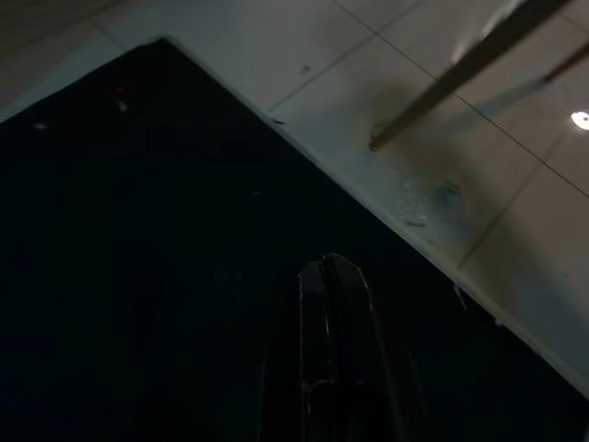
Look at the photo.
> distance the point at (524, 348) and the point at (242, 165)
(a) 30 in
(b) 60 in
a
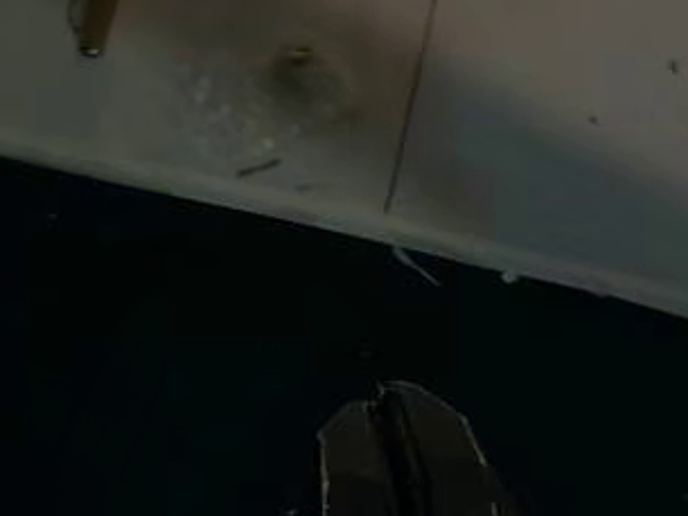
> distance the point at (219, 296) and the point at (637, 334)
(a) 53 in
(b) 9 in
(c) 17 in
(d) 30 in
c
